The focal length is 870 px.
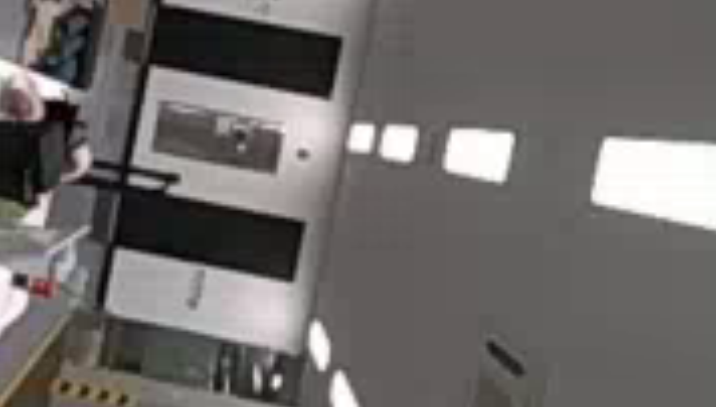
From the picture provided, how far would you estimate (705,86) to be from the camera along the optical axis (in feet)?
10.511

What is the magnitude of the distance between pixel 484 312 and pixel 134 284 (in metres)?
5.495

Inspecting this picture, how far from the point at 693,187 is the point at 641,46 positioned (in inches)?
30.66

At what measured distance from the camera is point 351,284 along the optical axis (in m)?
8.135

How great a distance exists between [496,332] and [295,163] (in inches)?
207.73

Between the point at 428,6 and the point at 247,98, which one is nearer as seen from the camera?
the point at 428,6

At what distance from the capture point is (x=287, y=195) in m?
9.583

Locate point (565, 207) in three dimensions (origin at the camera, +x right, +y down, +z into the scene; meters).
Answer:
(0.878, 0.010, 4.105)

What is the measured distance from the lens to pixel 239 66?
9417mm

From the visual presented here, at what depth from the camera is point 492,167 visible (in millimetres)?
5113

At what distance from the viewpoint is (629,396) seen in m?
3.322

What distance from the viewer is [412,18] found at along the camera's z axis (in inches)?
303.18

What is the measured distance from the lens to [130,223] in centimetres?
930.1

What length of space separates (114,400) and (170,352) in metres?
2.109

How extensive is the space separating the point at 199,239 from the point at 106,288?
114.5 cm

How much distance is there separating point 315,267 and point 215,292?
1.126 metres

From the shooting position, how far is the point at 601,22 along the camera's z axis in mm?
4084

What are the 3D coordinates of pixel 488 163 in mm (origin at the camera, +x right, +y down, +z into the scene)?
(704, -235, 5166)

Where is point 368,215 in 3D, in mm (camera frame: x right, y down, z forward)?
(54, 102, 8062)
